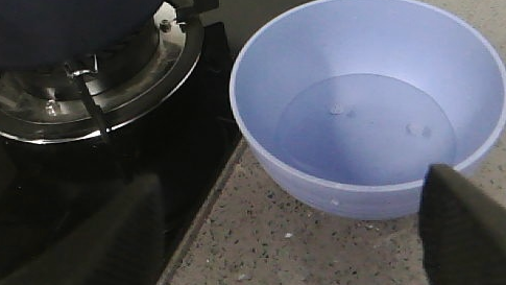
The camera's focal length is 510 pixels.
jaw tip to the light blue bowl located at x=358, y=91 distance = 22.8 centimeters
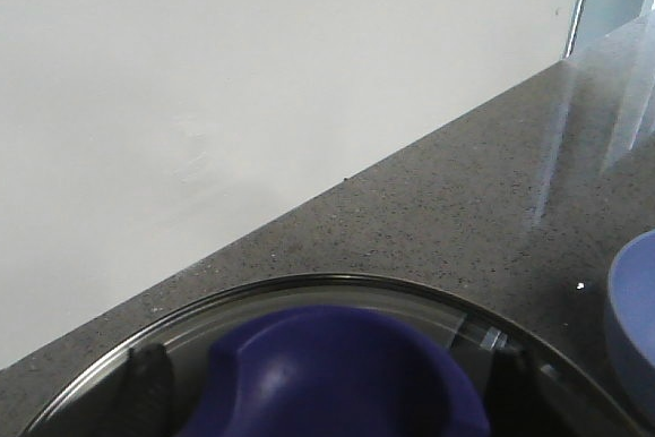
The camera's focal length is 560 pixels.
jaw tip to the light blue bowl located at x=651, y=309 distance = 30.1 centimeters
